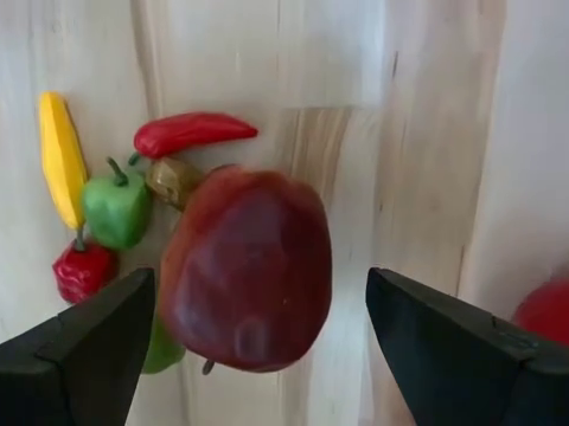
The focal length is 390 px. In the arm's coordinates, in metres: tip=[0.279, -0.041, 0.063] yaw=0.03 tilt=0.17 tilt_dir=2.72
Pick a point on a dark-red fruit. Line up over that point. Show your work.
Dark-red fruit: pixel (248, 266)
Where the gripper would land: (266, 259)
Offset right in the picture ≈ -0.005 m
Offset up in the picture ≈ -0.002 m
Picture right, in the arm's axes = (cos(yaw), sin(yaw)) = (cos(0.03), sin(0.03)) = (1.000, 0.030)
Picture up, in the arm's axes = (-sin(yaw), cos(yaw)) = (-0.030, 1.000)
Move = offset right * picture right + offset up * picture up = -0.005 * (1.000, 0.030) + (-0.002) * (-0.030, 1.000) = (-0.005, -0.002) m
Goal = tip + move = (0.279, -0.041) + (-0.005, -0.002) = (0.274, -0.043) m
Length of the move = sqrt((-0.005)^2 + (-0.002)^2) = 0.005 m
Lined up before moving (within 0.02 m)? 0.005 < 0.02, so yes
